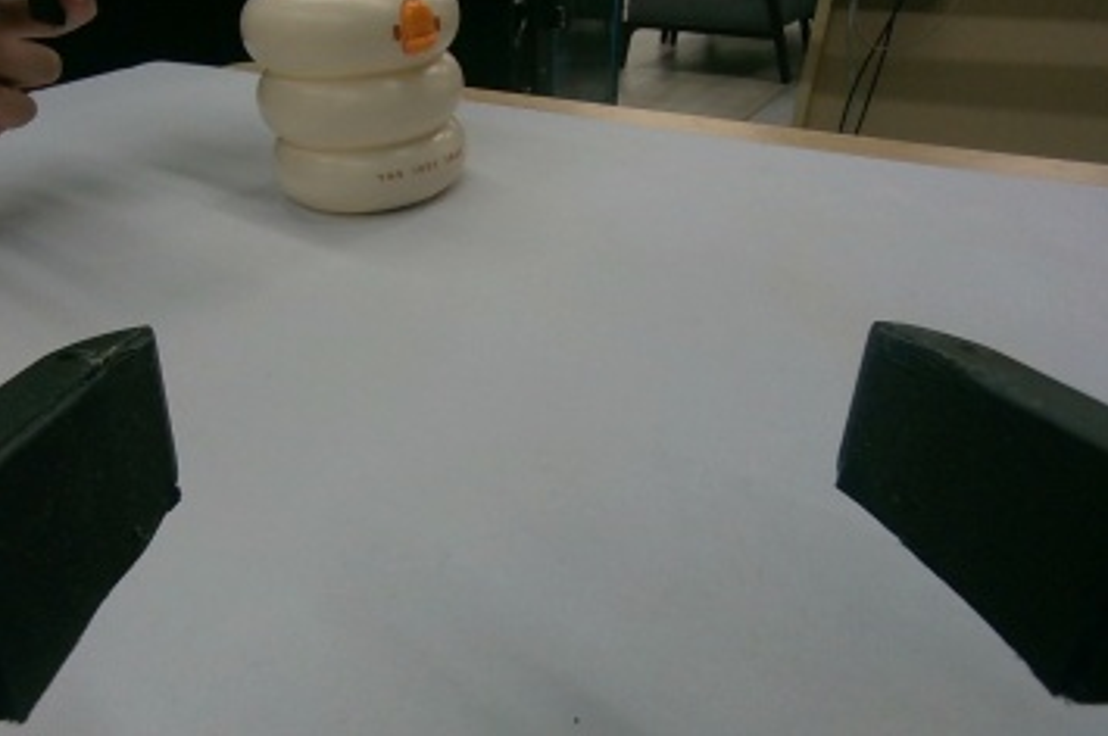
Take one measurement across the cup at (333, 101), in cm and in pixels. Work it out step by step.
Physical size ≈ 9.6 cm
Opposite edges: (257, 101), (457, 101)
Apparent size = 457 - 257 = 200 px
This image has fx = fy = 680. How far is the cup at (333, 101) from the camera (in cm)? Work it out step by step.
Depth = focal length · physical size / apparent size = 680 · 9.6 / 200 = 32.6 cm
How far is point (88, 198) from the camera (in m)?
0.390
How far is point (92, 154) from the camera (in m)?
0.455
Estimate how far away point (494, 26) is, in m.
1.511
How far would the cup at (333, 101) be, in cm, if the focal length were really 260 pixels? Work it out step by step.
Depth = focal length · physical size / apparent size = 260 · 9.6 / 200 = 12.5 cm
